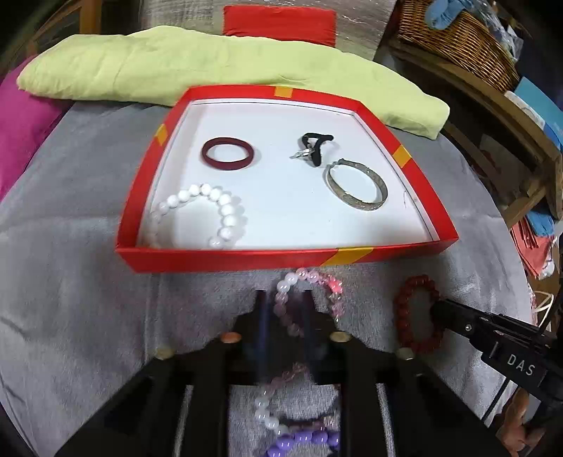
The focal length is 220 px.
In terms of distance to the camera, which is greater: the lime green cushion located at x=211, y=63 or the black clip located at x=315, y=148?
=> lime green cushion
Could you check if the red tray located at x=225, y=259 is closer to the camera than 200 mm?
=> yes
the spot at pixel x=177, y=98 further than 400 mm from cam
=> no
Depth comparison between the spot at pixel x=447, y=323 and the spot at pixel x=266, y=66: which is farther?
=> spot at pixel x=266, y=66
How far from the camera would you say the spot at pixel x=401, y=292 is, in millimetres?
=> 142
Find the depth of the spot at pixel x=141, y=136. Answer in millimetres.
=> 197
What's the 3D distance the black clip located at x=315, y=148 to the lime green cushion located at x=211, y=63, in millimetres?
=> 214
